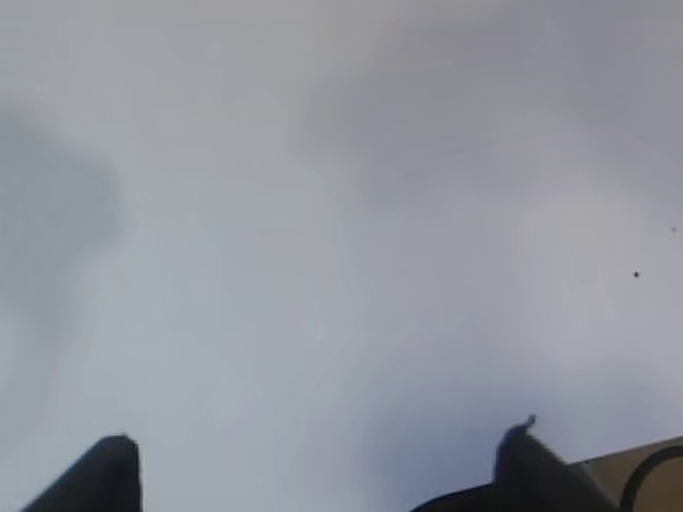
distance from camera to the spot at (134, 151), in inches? I'd say 10.6 inches.
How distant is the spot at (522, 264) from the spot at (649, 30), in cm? Best guess: 10.4 centimeters.
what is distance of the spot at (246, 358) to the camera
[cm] About 28.0 centimeters.
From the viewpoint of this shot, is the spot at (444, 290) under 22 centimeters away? nope
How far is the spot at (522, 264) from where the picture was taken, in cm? Looks like 30.9 centimeters.
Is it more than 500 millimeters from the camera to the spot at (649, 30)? nope
